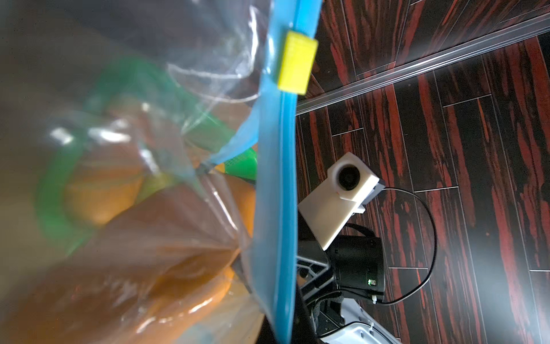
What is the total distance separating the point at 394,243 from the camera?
0.639 metres

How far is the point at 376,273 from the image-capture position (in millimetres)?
207

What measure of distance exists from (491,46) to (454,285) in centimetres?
64.1

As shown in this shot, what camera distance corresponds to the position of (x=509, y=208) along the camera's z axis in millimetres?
516

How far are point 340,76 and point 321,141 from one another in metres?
0.218

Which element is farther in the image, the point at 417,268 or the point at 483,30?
the point at 417,268

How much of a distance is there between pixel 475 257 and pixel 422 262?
0.131 metres

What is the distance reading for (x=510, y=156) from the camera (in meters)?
0.515

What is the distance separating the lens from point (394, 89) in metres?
0.631

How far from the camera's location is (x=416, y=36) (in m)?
0.468

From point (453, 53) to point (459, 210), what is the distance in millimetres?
425

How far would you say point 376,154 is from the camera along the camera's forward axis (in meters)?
0.656

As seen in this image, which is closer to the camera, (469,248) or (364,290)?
(364,290)

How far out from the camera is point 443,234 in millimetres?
580

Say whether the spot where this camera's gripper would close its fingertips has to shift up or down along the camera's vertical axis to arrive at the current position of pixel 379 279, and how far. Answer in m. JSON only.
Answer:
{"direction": "down", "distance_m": 0.054}

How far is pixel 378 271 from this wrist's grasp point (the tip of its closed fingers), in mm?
160

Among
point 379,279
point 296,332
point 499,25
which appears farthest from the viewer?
point 499,25

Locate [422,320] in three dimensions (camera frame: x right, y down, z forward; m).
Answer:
(0.445, 0.433, 0.608)

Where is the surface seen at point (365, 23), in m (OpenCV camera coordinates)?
(0.172, -0.289, 0.394)

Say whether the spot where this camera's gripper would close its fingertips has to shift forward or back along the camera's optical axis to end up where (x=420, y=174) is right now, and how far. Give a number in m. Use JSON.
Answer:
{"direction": "forward", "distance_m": 0.509}

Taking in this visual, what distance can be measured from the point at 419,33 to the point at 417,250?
1.875 feet

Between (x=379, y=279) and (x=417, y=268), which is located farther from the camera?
(x=417, y=268)

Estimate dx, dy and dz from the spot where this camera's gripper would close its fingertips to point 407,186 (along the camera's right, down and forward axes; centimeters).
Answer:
(40.3, -1.5, 52.4)

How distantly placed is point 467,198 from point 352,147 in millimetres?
349

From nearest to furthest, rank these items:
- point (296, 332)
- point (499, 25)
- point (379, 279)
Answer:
point (296, 332) < point (379, 279) < point (499, 25)

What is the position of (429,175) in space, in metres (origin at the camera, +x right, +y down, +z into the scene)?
(0.455, 0.004, 0.594)

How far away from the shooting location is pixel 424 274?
1.984 ft
